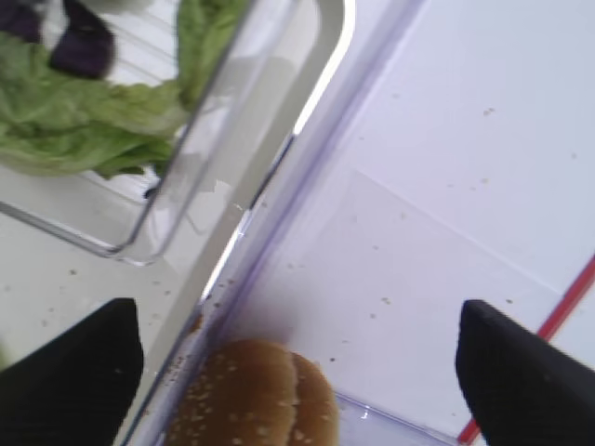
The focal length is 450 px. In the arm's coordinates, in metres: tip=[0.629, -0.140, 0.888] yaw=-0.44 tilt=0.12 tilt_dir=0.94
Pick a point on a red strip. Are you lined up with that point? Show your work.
Red strip: pixel (561, 313)
Spot straight below the gripper: (293, 215)
Gap right in the picture: about 0.150 m
Gap up in the picture: about -0.060 m
Picture right, in the arm's axes = (cos(yaw), sin(yaw)) = (cos(-0.44), sin(-0.44)) = (0.905, -0.426)
Picture up, in the arm's axes = (-sin(yaw), cos(yaw)) = (0.426, 0.905)
Move = gap right * picture right + gap up * picture up = 0.150 * (0.905, -0.426) + (-0.060) * (0.426, 0.905) = (0.110, -0.118) m
Target = tip + move = (0.629, -0.140) + (0.110, -0.118) = (0.739, -0.258) m
Distance to move = sqrt(0.110^2 + (-0.118)^2) = 0.161 m
Lined up (within 0.02 m)? 0.161 >= 0.02, so no
